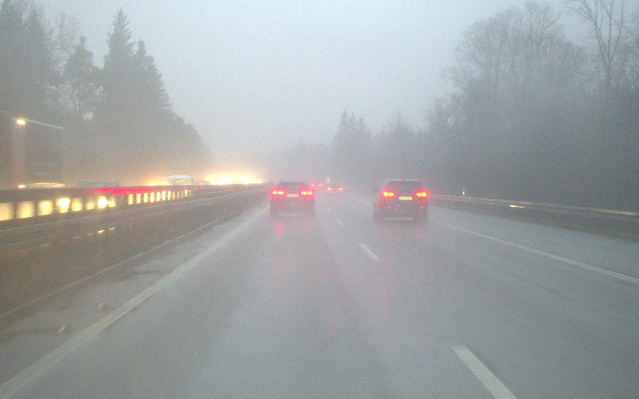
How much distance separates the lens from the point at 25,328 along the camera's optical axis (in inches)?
452

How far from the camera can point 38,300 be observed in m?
12.5

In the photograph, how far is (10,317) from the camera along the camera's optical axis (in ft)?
38.0

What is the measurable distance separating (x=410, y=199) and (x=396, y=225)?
3.59 feet

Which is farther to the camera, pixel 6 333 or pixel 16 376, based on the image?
pixel 6 333

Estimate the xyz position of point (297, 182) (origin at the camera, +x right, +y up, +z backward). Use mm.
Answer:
(-822, 536, -46092)

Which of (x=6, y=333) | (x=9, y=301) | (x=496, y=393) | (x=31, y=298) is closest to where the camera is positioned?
(x=496, y=393)

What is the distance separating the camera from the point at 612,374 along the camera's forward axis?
30.7 ft

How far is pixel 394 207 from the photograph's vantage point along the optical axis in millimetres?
41943

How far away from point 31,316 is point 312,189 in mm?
34401

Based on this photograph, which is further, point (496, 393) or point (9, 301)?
point (9, 301)

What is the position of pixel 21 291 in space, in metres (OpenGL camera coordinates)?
(-3.45, -1.11, -13.28)

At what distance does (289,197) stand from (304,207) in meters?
0.74

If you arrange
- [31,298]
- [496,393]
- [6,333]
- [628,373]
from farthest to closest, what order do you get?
1. [31,298]
2. [6,333]
3. [628,373]
4. [496,393]

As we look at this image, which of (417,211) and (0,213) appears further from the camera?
(417,211)

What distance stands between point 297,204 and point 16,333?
34711 millimetres

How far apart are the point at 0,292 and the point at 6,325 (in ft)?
4.46

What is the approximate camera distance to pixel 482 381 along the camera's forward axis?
350 inches

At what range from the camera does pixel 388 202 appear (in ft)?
138

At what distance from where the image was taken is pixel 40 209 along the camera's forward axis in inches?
719

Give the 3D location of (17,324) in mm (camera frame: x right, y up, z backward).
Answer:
(-3052, -1302, -11592)

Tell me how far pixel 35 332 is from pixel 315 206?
3468 cm

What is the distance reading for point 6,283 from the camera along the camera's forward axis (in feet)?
46.3
